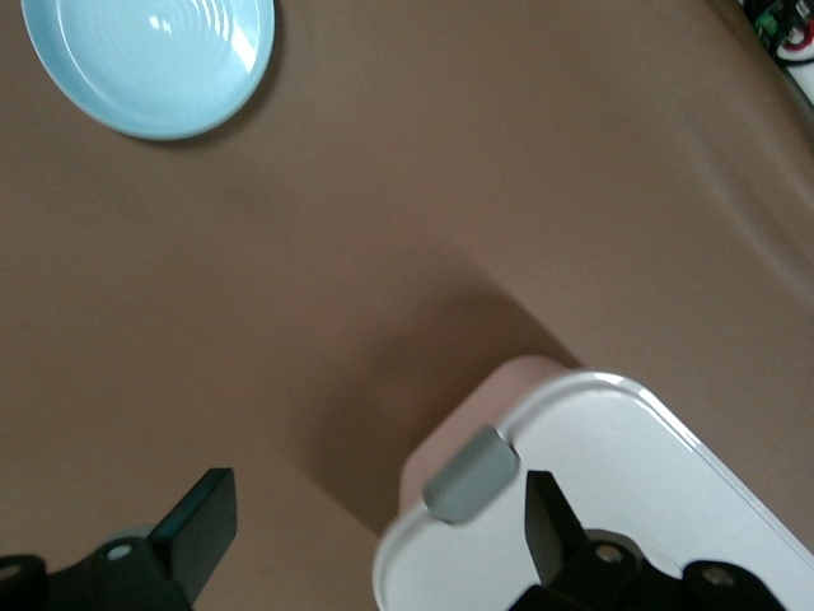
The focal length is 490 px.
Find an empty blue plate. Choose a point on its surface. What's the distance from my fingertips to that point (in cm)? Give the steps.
Where the fingertips would meet: pixel (380, 497), depth ≈ 16.4 cm
Empty blue plate: pixel (154, 57), depth ≈ 38.9 cm
Ahead = object depth - fingertip depth = 38.9 - 16.4 = 22.5 cm
Right of the fingertips ≈ -19.4 cm
Down from the fingertips ≈ -26.4 cm
Distance = √(ahead² + right² + down²) = √(22.5² + (-19.4)² + (-26.4)²) = 39.7 cm
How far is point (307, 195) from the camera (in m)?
0.422
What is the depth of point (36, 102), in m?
0.393
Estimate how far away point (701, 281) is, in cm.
46.1
